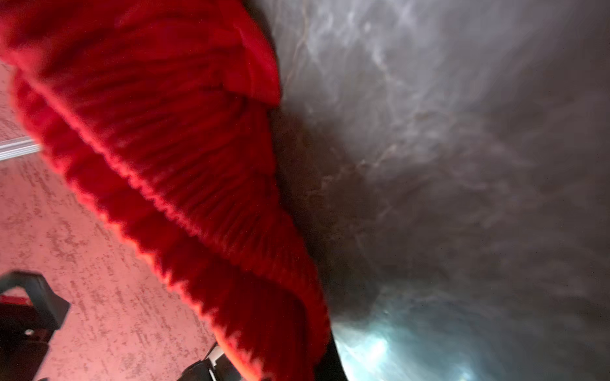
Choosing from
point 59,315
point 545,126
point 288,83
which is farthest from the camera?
point 59,315

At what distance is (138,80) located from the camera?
1.96 inches

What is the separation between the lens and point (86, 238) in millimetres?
661

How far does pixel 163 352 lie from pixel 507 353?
0.901 metres

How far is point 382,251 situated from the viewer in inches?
2.65

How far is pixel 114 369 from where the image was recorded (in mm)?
615

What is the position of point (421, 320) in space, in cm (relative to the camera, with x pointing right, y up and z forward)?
(3.4, -3.6, 6.6)

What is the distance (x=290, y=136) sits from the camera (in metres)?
0.079

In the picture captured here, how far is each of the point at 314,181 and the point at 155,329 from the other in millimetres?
866

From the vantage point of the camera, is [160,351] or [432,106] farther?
[160,351]

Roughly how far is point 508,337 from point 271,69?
8.7 centimetres

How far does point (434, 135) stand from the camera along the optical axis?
44 millimetres

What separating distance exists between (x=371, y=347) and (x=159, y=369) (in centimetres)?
85.9

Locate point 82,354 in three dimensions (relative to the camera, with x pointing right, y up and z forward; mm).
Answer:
(-614, -423, 594)

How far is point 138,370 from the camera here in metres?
0.637

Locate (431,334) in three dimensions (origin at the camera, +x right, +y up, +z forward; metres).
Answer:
(0.037, -0.039, 0.065)

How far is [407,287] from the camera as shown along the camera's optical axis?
6.5 cm

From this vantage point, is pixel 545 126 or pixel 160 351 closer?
pixel 545 126

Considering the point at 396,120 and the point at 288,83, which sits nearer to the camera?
the point at 396,120

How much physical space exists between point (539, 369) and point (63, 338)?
0.953m

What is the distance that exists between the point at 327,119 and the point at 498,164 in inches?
1.54

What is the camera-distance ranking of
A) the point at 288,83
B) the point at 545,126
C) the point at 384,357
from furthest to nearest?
1. the point at 384,357
2. the point at 288,83
3. the point at 545,126

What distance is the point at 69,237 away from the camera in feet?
2.112
